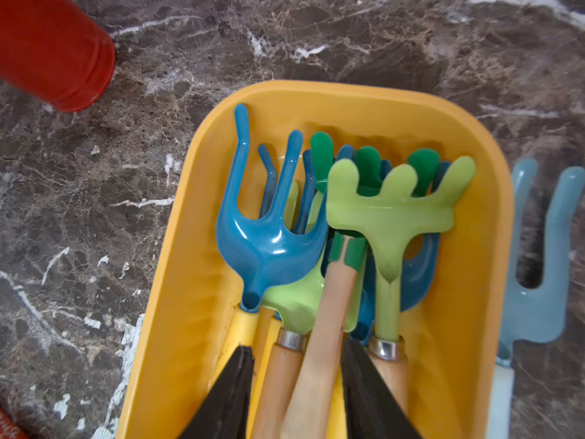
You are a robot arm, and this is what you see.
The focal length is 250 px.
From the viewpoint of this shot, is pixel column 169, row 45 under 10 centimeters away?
No
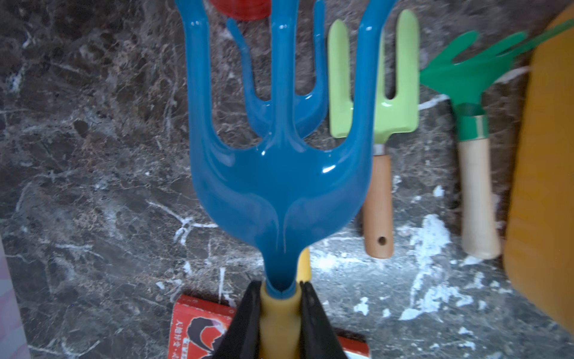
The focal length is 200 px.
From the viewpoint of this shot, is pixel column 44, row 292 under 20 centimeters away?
No
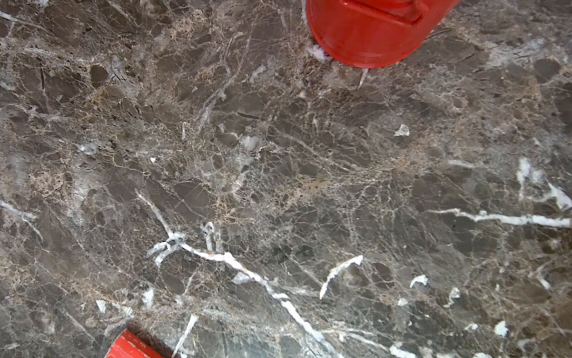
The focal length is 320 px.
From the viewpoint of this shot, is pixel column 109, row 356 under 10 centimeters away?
No
